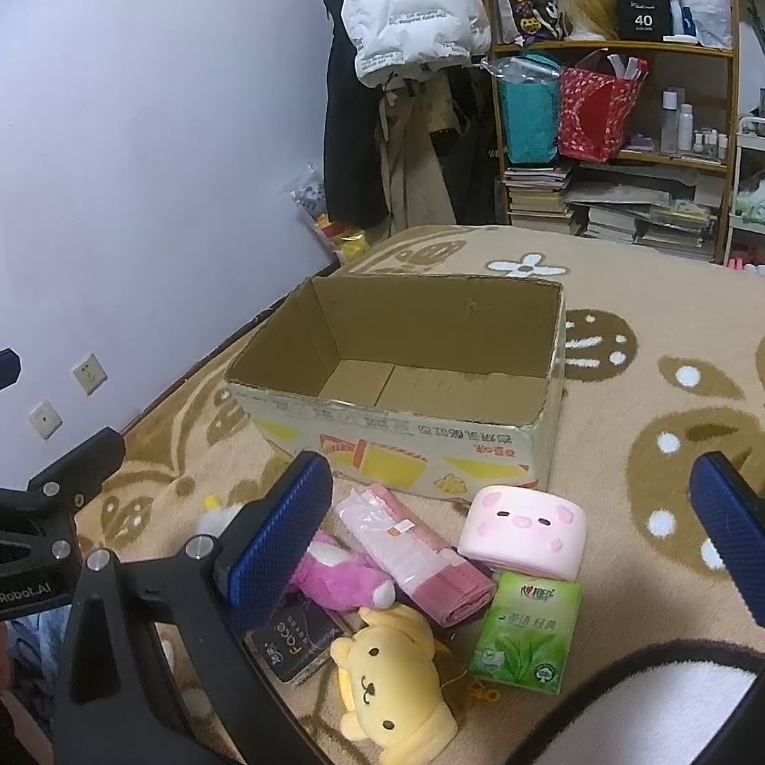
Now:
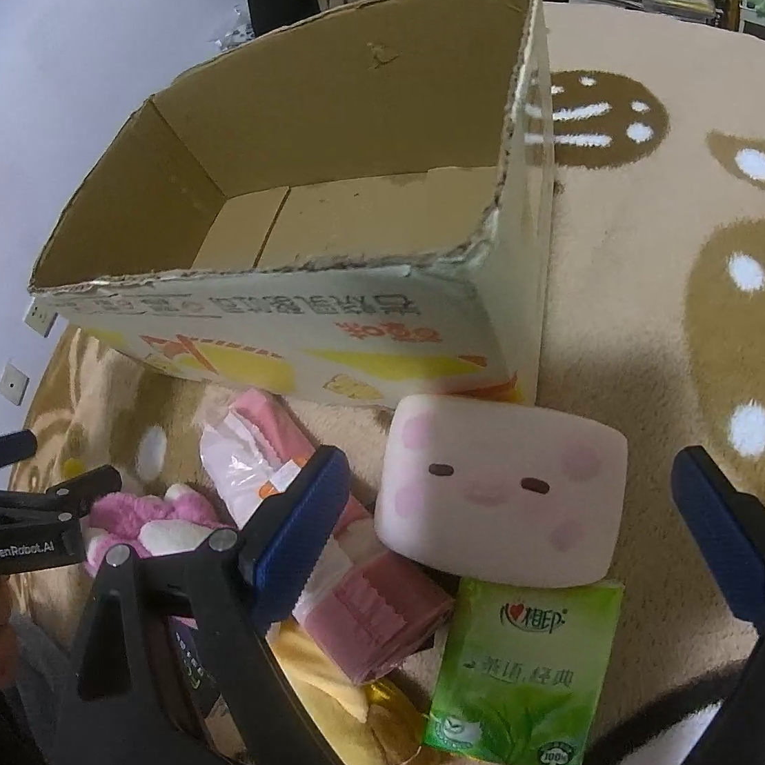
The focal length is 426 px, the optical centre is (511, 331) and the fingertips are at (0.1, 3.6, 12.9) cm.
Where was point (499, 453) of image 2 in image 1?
[528, 508]
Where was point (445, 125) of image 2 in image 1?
[504, 351]
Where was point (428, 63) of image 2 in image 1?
[501, 317]
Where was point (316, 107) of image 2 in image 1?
[427, 324]
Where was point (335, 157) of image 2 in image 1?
[431, 355]
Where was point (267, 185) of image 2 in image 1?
[376, 359]
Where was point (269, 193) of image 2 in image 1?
[378, 365]
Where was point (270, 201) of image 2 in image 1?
[380, 371]
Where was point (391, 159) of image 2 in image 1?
[466, 363]
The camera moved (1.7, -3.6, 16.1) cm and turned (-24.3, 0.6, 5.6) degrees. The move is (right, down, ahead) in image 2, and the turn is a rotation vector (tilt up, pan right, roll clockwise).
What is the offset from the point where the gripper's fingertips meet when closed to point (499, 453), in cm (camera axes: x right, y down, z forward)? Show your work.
In image 1: (528, 508)
Lens distortion: too large to triangulate
Depth ≈ 11.1 cm
Right of the camera = (x - centre x) × depth / focal length = (499 - 511) × 11.1 / 426 = -0.3 cm
Down from the camera = (y - centre y) × depth / focal length = (453 - 331) × 11.1 / 426 = 3.2 cm
From the fingertips = (right, down, depth) - fingertips = (-0.3, 3.2, 11.1) - (0.1, 3.6, 12.9) = (-0.4, -0.4, -1.8) cm
Between the fingers? yes
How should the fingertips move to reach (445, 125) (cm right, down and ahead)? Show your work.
In image 1: (504, 351)
Lens distortion: too large to triangulate
Depth ≈ 20.3 cm
Right of the camera ≈ -3.5 cm
Down from the camera ≈ -10.8 cm
From the fingertips = (right, down, depth) - fingertips = (-3.5, -10.8, 20.3) - (0.1, 3.6, 12.9) = (-3.6, -14.4, 7.4) cm
Between the fingers? no
